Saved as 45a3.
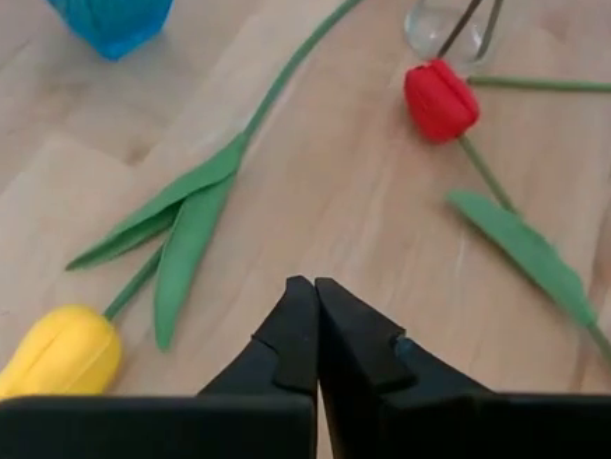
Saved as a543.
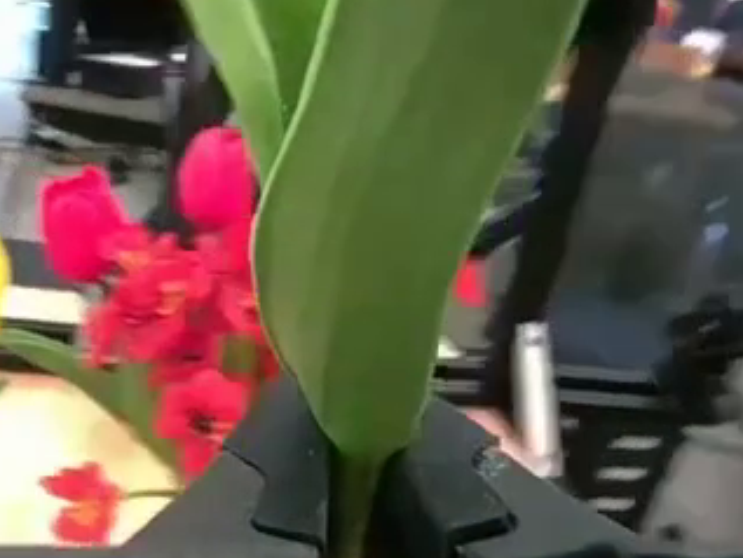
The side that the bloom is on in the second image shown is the left.
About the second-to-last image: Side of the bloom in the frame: right.
